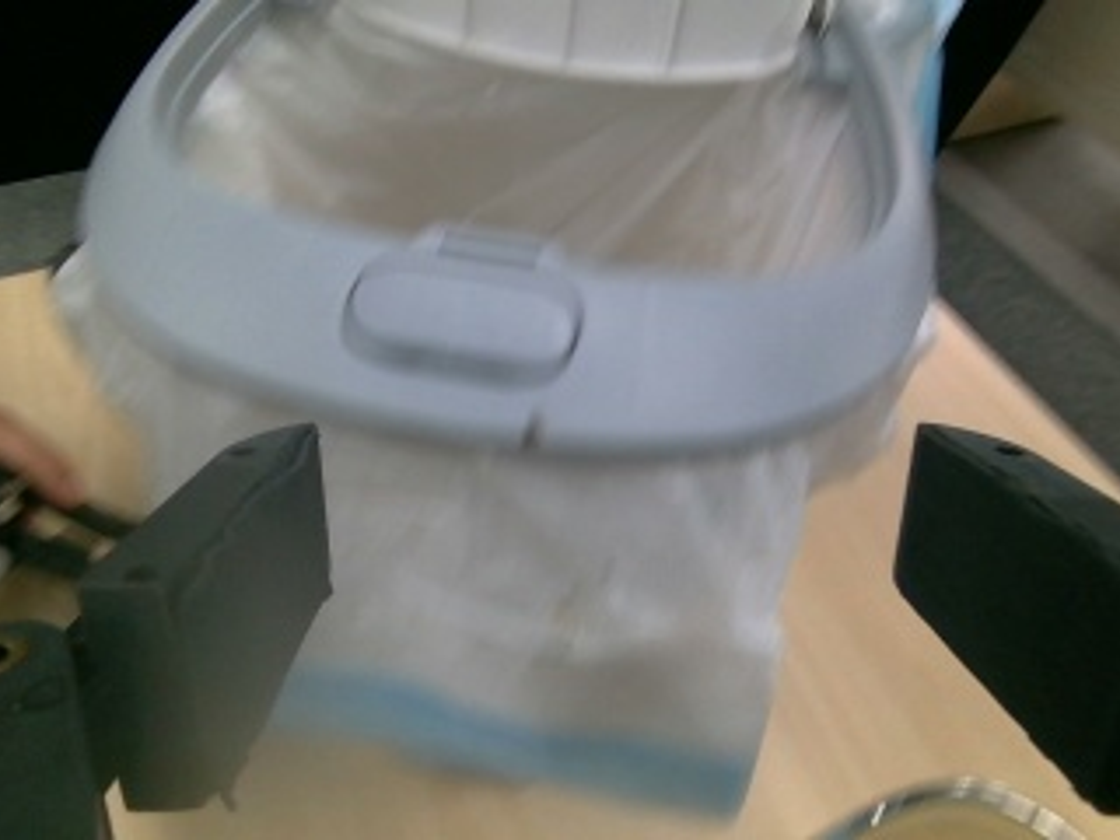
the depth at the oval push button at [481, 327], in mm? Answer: I'd estimate 135 mm.
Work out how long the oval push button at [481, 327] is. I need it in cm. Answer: About 3.9 cm, I think.
